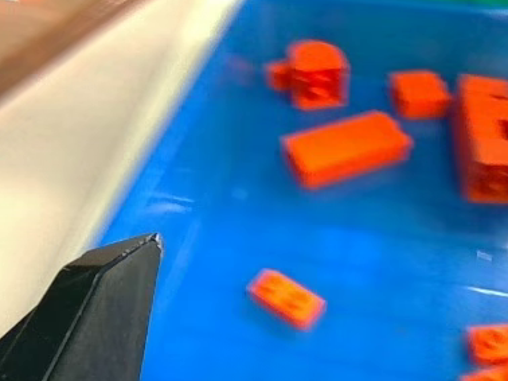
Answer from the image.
Q: Teleop here, how wide is the adjacent orange brick at pixel column 273, row 291 so I can set the jaws?
[A] 1.2 inches
[B] 0.7 inches
A: B
Q: The length of the adjacent orange brick at pixel column 273, row 291 is what?
[A] 3.1 inches
[B] 0.9 inches
[C] 2.1 inches
[D] 1.4 inches
A: D
